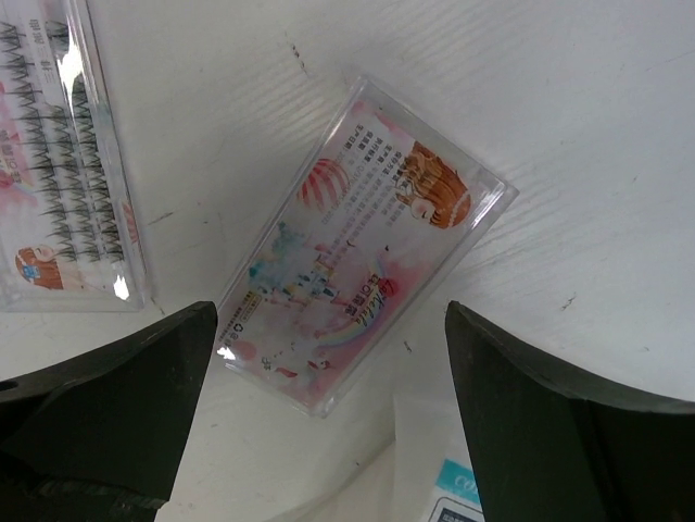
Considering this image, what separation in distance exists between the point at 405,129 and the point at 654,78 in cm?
8.0

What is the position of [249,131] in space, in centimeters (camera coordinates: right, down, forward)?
(-3.3, -4.6, 14.3)

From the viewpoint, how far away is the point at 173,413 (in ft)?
0.381

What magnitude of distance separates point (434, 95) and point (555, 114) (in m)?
0.040

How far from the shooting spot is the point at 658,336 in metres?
0.166

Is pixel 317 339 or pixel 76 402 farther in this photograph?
pixel 317 339

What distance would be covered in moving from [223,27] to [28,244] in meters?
0.111

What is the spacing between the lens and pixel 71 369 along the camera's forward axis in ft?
0.288

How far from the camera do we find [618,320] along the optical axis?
0.164 metres

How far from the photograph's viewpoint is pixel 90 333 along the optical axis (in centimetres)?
17.7

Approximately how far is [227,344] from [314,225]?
0.059 metres

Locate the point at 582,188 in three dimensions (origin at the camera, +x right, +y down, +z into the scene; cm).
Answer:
(8.1, -2.7, 14.5)

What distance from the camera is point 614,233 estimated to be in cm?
15.1

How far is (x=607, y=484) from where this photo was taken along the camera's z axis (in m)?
0.061

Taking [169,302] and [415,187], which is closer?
[415,187]

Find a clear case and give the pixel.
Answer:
[364, 246]

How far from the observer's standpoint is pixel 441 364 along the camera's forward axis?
0.574ft

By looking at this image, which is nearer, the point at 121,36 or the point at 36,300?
the point at 121,36
